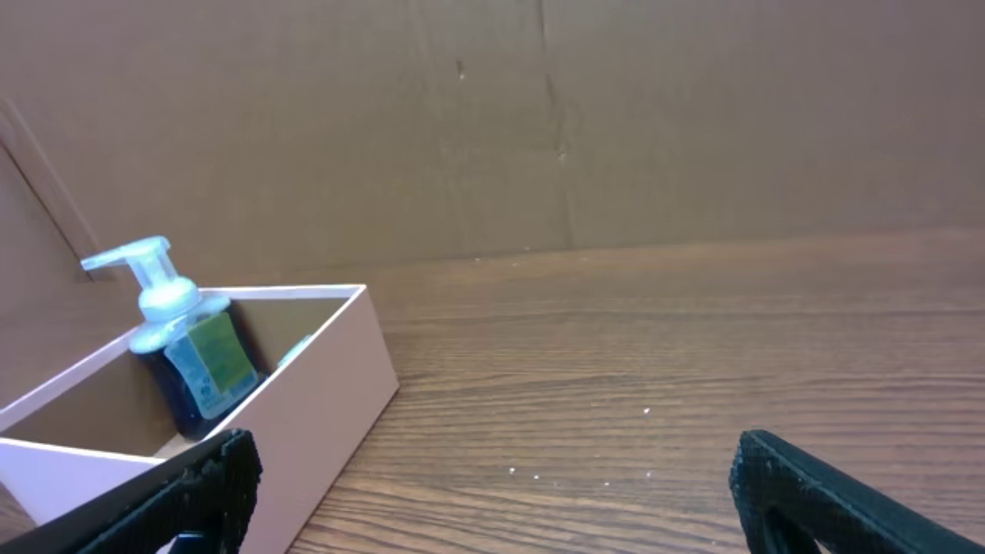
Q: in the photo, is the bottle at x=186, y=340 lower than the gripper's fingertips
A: No.
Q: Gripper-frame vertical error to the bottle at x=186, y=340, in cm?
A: Shift 14.5 cm down.
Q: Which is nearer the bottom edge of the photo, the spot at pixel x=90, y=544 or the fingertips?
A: The spot at pixel x=90, y=544 is nearer the bottom of the photo than the fingertips.
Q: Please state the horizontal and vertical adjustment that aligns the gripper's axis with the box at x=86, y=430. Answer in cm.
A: It's 30.3 cm left and 18.9 cm down in the gripper's frame.
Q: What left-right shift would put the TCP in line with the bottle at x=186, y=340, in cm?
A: 24.7 cm left, more or less.
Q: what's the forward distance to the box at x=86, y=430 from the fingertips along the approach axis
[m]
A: 0.215 m ahead.
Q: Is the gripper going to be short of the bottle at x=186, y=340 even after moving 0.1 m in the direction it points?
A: yes
